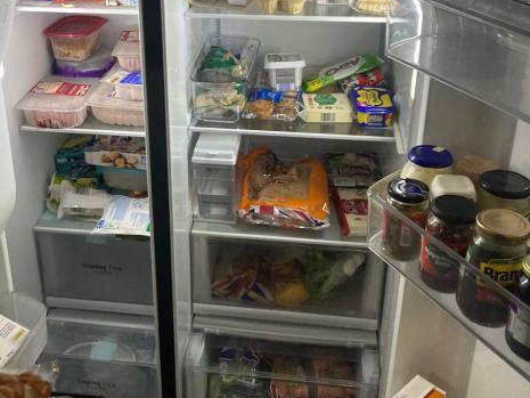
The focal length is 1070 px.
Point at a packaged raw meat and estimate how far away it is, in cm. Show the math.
Position in the image: (283, 192)
Opposite edges: (239, 176), (328, 208)
Apparent size = √((328 - 239)² + (208 - 176)²) = 95 px
Actual size ≈ 17.5 cm
Distance = focal length × actual size / apparent size = 1070 × 17.5 / 95 = 197.1 cm
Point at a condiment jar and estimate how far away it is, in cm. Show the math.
Position in the image: (448, 233)
Opposite edges: (435, 290), (456, 176)
Apparent size = √((456 - 435)² + (290 - 176)²) = 116 px
Actual size ≈ 14.3 cm
Distance = focal length × actual size / apparent size = 1070 × 14.3 / 116 = 131.9 cm
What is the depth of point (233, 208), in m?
1.98
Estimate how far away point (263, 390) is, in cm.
202.2
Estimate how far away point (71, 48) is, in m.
2.11
